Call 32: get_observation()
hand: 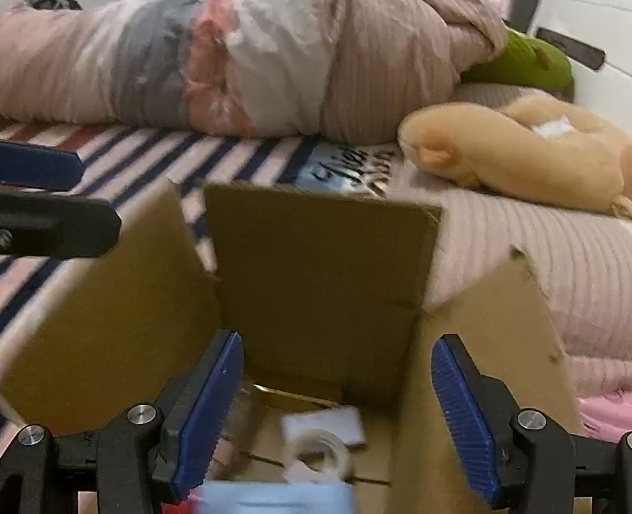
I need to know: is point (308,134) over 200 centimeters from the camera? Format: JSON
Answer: {"value": false}
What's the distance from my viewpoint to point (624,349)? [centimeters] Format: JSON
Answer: {"value_cm": 25.0}
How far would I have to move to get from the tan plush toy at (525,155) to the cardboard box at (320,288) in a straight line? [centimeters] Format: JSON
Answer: {"value_cm": 30.7}
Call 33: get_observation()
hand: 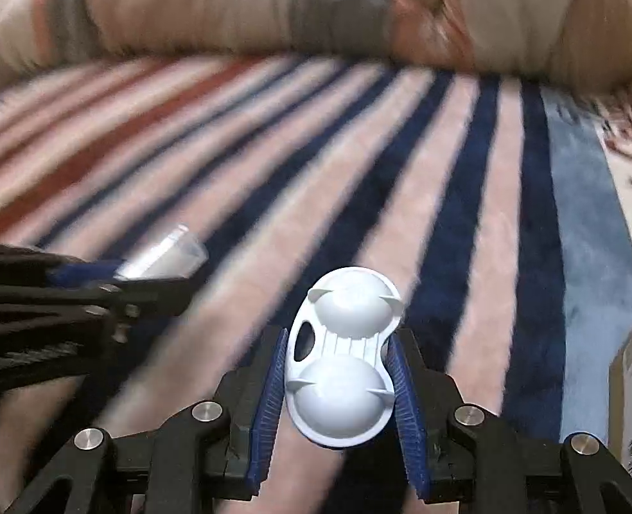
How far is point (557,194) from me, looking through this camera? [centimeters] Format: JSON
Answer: {"value_cm": 28.2}
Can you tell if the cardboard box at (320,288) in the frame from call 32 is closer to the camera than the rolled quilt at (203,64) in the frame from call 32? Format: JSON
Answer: {"value": true}
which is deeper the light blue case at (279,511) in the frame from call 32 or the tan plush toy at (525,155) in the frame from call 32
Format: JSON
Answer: {"value": "tan plush toy"}
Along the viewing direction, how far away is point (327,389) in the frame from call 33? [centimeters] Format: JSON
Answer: {"value_cm": 11.2}
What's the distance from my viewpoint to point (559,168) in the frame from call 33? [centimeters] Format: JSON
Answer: {"value_cm": 31.2}
